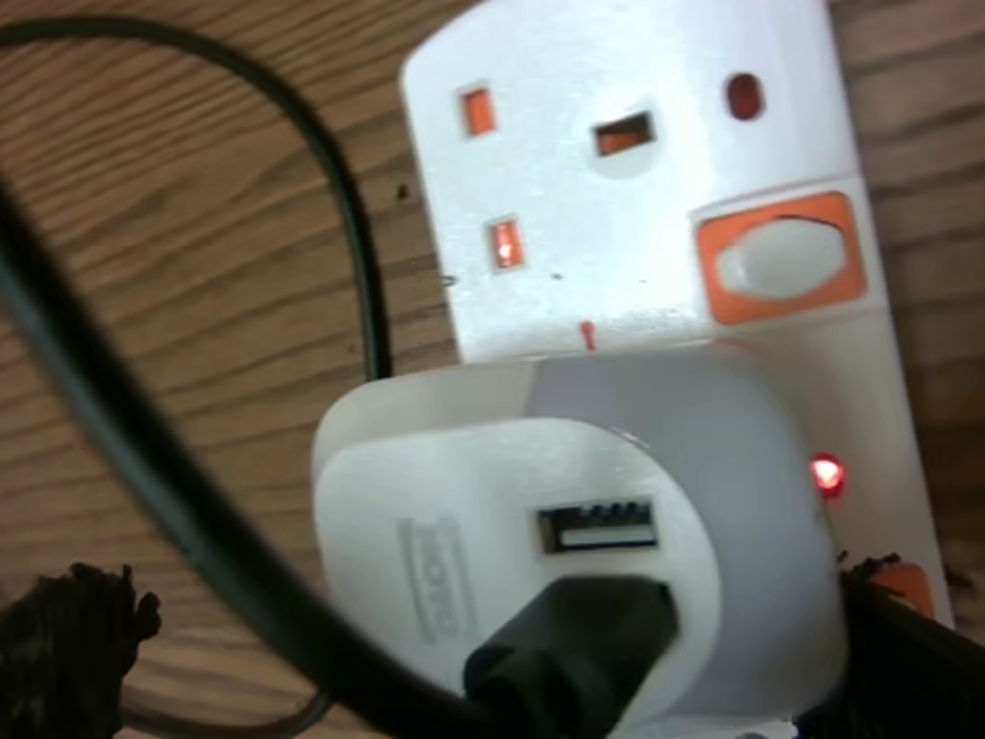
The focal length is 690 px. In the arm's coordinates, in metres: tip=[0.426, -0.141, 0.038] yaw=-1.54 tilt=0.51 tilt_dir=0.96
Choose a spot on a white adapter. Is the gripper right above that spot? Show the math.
White adapter: pixel (514, 474)
Going straight down, the gripper lands at: (472, 606)
Offset right in the image ≈ 0.010 m
Offset up in the image ≈ 0.023 m
Image right, in the arm's axes = (cos(yaw), sin(yaw)) = (cos(-1.54), sin(-1.54)) = (0.031, -1.000)
Image up, in the arm's axes = (-sin(yaw), cos(yaw)) = (1.000, 0.031)
Move = offset right × image right + offset up × image up = 0.010 × (0.031, -1.000) + 0.023 × (1.000, 0.031) = (0.023, -0.009) m
Target = tip + move = (0.426, -0.141) + (0.023, -0.009) = (0.449, -0.150) m
Length of the move = √(0.023² + (-0.009)²) = 0.025 m
Lined up (within 0.02 m)? 0.025 ≥ 0.02, so no
